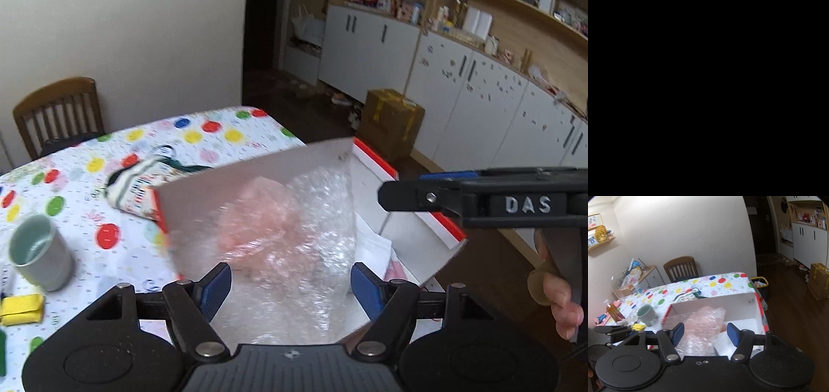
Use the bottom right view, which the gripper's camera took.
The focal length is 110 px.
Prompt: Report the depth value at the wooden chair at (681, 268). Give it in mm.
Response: 1396 millimetres

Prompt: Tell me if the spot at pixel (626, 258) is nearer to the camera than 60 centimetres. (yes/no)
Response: no

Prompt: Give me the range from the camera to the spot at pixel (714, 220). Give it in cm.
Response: 101.5 centimetres

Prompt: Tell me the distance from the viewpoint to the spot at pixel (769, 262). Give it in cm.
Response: 215.9 centimetres

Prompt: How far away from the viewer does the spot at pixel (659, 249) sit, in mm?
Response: 1256 millimetres

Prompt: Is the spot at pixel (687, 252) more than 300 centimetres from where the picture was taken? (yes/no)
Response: no

